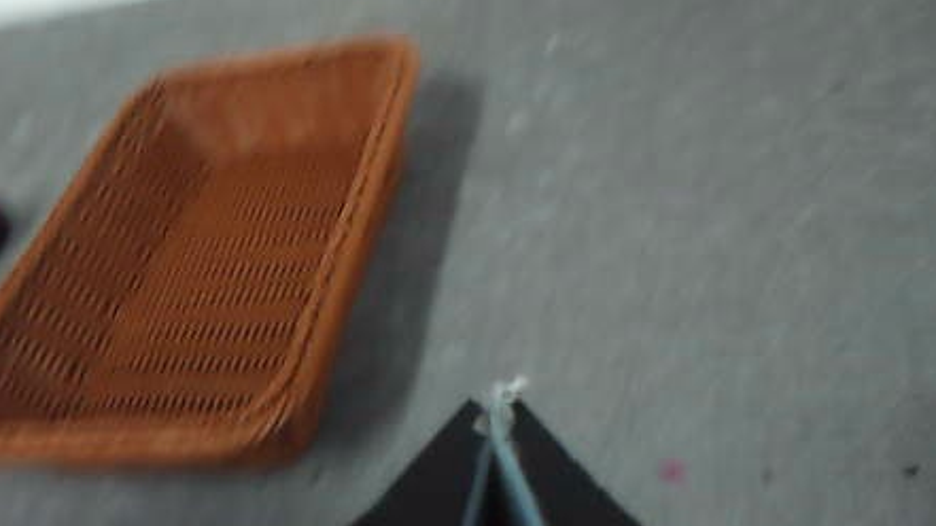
> i need the depth for the brown wicker basket near (164, 323)
A. 52.1 centimeters
B. 110.9 centimeters
A.
> How far do I shift left or right to line up with the brown wicker basket near (164, 323)?
A. right by 18.4 centimeters
B. left by 18.4 centimeters
B.
